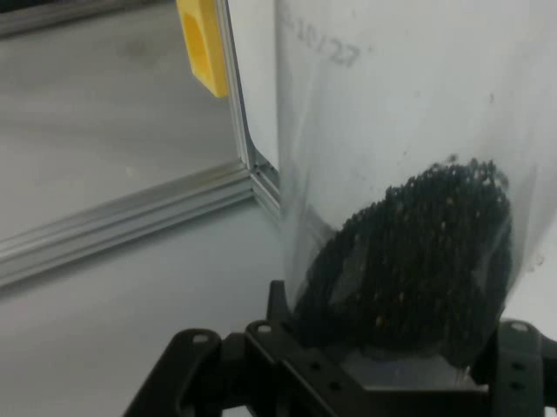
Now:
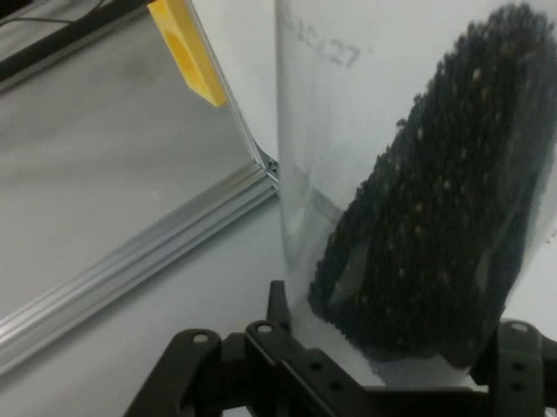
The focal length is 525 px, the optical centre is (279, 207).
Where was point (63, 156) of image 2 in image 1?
[44, 115]
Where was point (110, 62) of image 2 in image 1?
[113, 37]
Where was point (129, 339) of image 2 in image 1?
[74, 305]
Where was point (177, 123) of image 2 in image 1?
[169, 109]
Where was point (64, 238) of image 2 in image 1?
[27, 194]
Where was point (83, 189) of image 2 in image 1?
[57, 151]
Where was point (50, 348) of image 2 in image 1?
out of view
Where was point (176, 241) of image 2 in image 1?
[144, 219]
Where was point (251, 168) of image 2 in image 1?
[235, 166]
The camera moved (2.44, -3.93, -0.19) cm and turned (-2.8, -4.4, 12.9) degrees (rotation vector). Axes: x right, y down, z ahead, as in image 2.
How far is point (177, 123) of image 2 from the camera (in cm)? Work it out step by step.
Same point in image 1: (169, 109)
Lens distortion: small
Without the rotation = (169, 109) rotated by (2.8, 4.4, -12.9) degrees = (188, 107)
Disparity in y = 107 - 123 = -16 px
Pixels from centre = 107 - 207 = -100 px
Depth = (focal length · move down - pixels from centre · move ahead) / disparity = (525 · (-3.93) - (-100) · (-0.19)) / (-16) = (-2063.25 - 19) / (-16) = -2082.25 / (-16) = 130.1 cm
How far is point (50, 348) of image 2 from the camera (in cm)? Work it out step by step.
Same point in image 1: out of view, so can't triangulate
Estimated depth ≈ 87.7 cm
